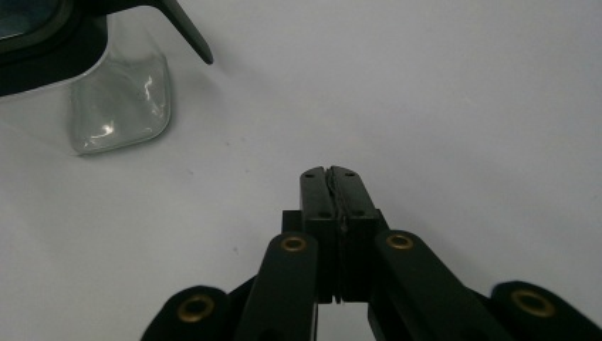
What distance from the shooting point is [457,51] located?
20.2 centimetres

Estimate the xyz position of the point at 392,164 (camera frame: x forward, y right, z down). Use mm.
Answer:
(180, 54, -4)

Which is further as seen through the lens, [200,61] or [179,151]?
[200,61]

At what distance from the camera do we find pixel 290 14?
0.220 metres

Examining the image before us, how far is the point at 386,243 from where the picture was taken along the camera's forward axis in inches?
2.76

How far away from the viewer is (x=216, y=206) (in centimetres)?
17.7

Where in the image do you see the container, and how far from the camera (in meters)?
(121,107), 0.199 meters

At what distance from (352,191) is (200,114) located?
0.140 m

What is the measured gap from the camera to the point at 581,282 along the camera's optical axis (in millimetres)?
154

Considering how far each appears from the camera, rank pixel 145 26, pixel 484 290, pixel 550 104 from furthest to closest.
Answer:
pixel 145 26, pixel 550 104, pixel 484 290

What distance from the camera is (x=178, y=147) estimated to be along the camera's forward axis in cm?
19.1

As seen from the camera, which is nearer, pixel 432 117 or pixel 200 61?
pixel 432 117

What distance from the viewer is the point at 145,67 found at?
0.696 ft

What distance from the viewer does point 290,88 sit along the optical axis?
0.200m

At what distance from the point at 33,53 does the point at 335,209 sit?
0.402 ft

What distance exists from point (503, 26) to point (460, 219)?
14.0 centimetres

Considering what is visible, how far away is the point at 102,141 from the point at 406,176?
7.35 inches

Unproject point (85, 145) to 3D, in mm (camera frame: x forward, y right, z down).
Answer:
(193, -135, -15)
